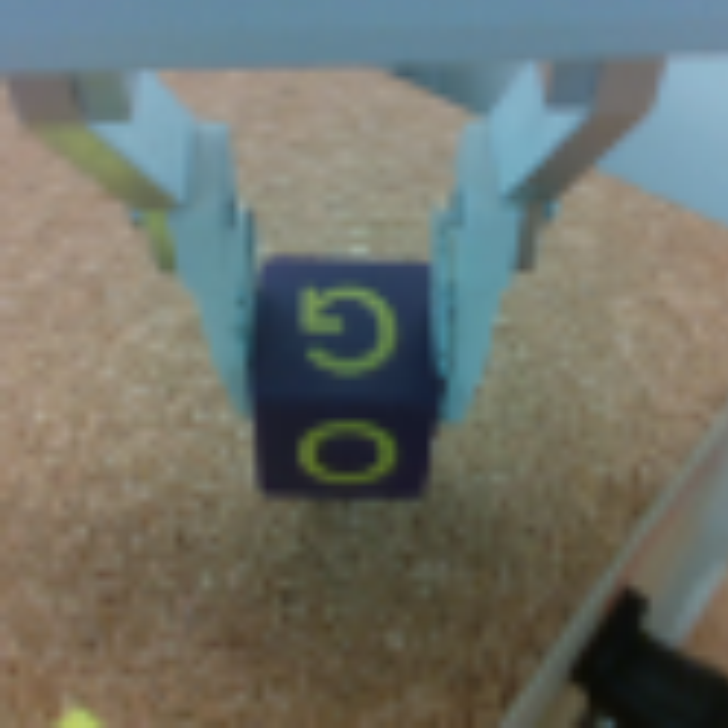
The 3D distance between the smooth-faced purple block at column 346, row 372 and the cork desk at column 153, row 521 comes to eight centimetres.
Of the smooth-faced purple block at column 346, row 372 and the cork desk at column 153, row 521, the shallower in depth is the smooth-faced purple block.
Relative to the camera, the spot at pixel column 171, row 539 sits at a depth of twenty-three centimetres.
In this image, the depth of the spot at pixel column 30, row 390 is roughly twenty-six centimetres.
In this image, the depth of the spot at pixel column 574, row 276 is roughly twenty-eight centimetres.
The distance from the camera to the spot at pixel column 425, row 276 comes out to nineteen centimetres.
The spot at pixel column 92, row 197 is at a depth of thirty-one centimetres.
